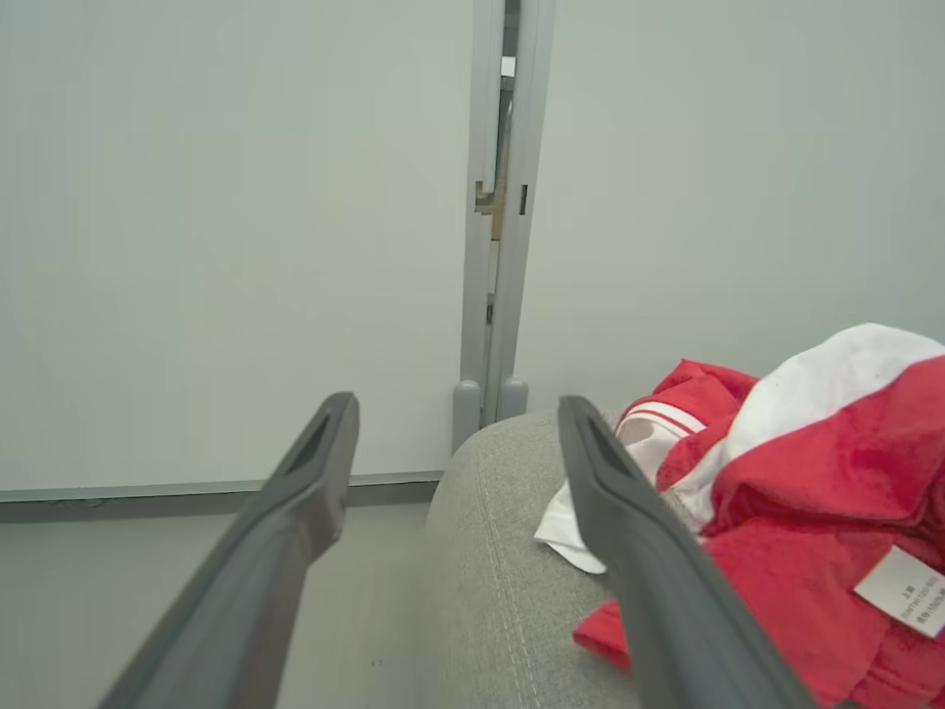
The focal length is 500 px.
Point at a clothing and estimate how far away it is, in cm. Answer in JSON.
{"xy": [859, 490], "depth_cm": 19.4}
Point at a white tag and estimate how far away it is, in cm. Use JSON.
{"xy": [911, 591], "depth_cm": 18.7}
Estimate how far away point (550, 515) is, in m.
0.302
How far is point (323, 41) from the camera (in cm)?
51.4
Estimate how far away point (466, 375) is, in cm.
71.0
